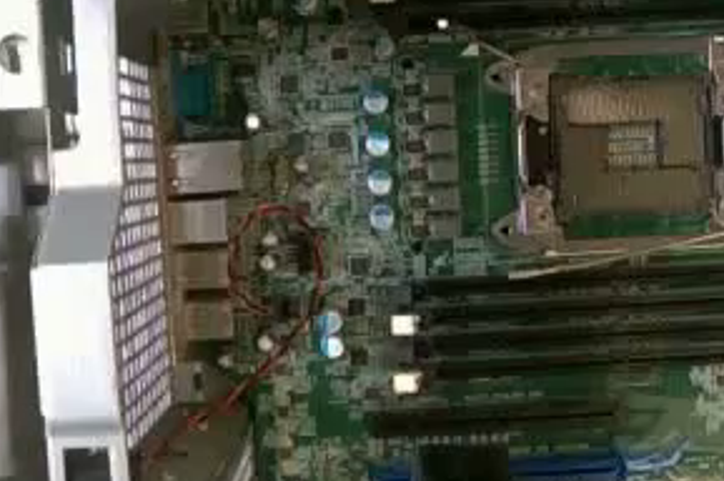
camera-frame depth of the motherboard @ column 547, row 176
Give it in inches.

14.0

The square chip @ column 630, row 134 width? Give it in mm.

55

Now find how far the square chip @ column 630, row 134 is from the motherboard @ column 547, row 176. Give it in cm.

3.4

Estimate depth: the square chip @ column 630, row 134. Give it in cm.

35.7

